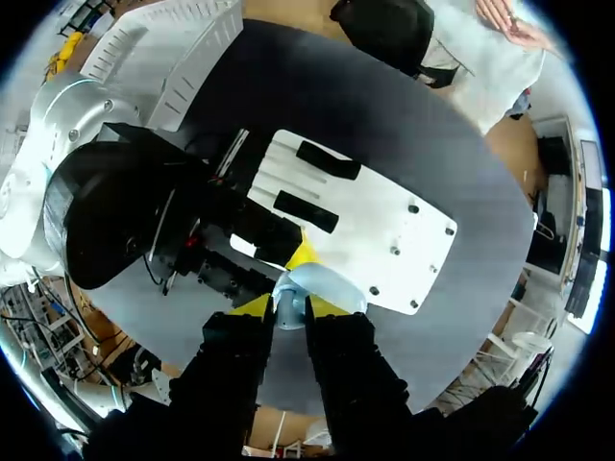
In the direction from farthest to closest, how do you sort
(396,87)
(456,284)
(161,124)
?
(456,284)
(396,87)
(161,124)

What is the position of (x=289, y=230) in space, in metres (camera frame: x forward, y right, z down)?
(0.112, -0.004, 0.004)

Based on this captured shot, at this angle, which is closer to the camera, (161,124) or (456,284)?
(161,124)

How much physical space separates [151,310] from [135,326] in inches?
3.53

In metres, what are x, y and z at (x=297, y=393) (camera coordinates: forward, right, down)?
(0.295, 0.002, 0.331)

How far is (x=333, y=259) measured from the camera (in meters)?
0.247

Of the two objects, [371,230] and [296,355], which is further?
[296,355]

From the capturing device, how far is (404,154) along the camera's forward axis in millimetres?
236

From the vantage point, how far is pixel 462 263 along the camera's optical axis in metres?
0.259

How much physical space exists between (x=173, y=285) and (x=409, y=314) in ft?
1.231

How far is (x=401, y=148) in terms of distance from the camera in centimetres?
23.5

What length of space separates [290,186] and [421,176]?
182mm

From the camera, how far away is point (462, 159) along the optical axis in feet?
0.772

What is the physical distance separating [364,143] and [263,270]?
208 millimetres

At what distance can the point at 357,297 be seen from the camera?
0.098 m

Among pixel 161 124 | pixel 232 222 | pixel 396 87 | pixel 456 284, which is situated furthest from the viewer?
pixel 456 284

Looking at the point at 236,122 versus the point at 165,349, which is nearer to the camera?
the point at 236,122

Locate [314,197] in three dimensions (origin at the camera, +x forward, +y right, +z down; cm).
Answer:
(23.6, 2.1, -3.1)

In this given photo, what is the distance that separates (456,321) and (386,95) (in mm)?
426

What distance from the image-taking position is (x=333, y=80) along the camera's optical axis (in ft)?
0.728

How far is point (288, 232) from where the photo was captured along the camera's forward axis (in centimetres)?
11.2

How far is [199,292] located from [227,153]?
231mm

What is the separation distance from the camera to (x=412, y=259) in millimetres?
249
